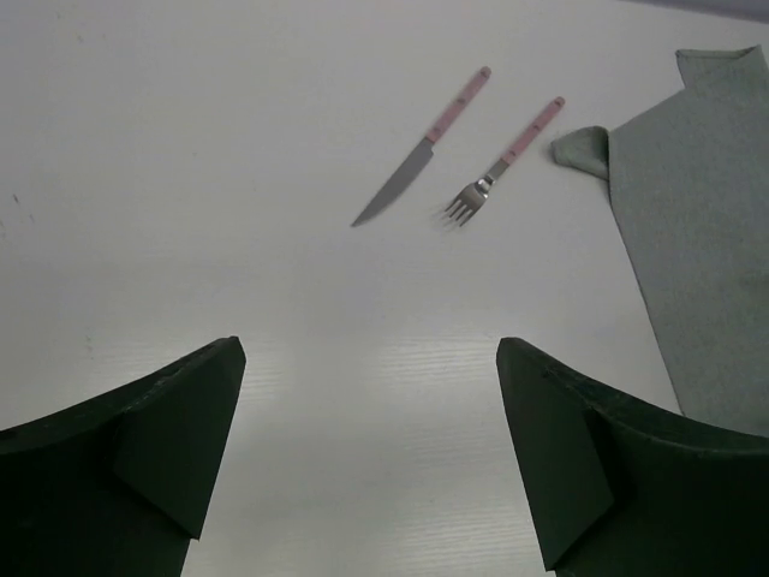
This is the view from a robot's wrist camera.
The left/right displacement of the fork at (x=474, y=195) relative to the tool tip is 91 mm to the right.
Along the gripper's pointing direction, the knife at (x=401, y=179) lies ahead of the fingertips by 286 mm.
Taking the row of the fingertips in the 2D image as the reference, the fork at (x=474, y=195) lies above it.
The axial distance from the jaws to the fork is 283 mm.
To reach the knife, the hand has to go right.
